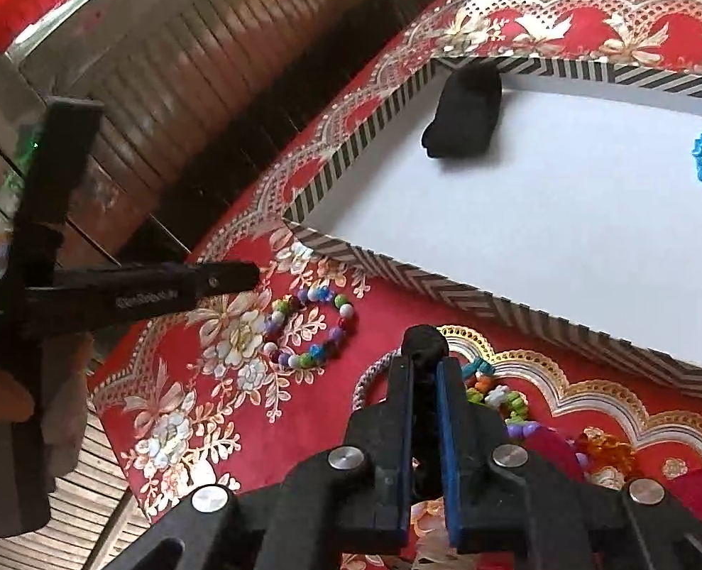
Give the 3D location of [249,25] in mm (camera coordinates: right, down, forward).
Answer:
(-152, -352, 517)

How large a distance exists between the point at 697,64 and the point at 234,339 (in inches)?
18.66

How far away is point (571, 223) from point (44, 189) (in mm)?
285

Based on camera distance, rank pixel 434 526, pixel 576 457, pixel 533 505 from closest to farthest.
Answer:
pixel 533 505 < pixel 576 457 < pixel 434 526

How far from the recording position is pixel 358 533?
0.07 meters

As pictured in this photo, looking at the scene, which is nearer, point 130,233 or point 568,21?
point 568,21

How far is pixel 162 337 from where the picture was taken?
1.296ft

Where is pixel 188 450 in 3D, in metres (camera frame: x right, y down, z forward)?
(-0.125, 0.124, 0.299)

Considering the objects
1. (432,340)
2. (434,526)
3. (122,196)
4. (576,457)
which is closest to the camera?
(432,340)

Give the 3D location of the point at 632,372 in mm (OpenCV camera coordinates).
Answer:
(133, 44, 176)

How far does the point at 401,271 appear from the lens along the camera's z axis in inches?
10.03

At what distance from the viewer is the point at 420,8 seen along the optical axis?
27.53 inches

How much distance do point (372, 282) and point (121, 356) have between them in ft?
0.96

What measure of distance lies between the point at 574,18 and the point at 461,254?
31.9cm

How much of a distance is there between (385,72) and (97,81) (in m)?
0.36

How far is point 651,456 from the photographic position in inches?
6.16

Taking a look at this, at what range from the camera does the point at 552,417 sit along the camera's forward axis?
0.636 feet

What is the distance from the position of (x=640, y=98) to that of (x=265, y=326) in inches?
13.55

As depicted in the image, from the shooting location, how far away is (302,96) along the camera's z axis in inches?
24.48

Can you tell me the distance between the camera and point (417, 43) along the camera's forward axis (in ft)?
1.63

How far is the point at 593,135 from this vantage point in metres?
0.28

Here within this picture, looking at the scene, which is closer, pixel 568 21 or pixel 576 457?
pixel 576 457

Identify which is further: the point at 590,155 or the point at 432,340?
the point at 590,155
